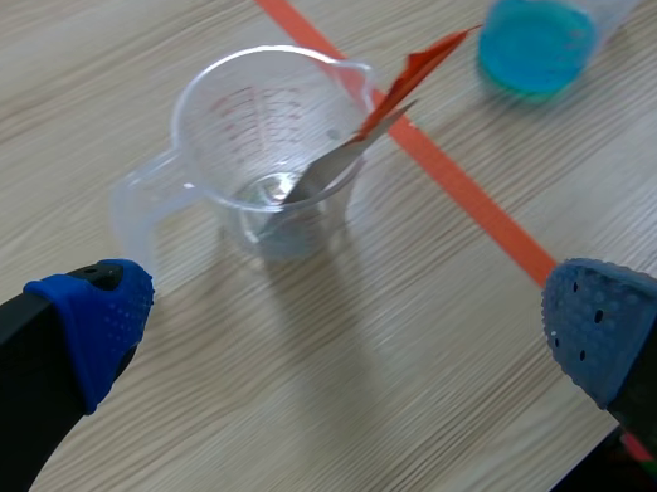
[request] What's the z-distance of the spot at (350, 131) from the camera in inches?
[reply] 10.2 inches
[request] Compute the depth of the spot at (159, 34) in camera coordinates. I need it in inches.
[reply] 14.7 inches
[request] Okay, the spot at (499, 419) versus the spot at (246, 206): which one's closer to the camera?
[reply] The spot at (246, 206)
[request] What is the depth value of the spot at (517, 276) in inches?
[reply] 11.7 inches
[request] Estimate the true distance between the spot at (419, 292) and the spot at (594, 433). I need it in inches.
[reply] 4.6 inches
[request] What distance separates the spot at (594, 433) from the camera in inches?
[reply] 10.2 inches
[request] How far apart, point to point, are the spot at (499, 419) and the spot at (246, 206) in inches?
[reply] 6.8 inches
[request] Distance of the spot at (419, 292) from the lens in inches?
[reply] 11.4 inches
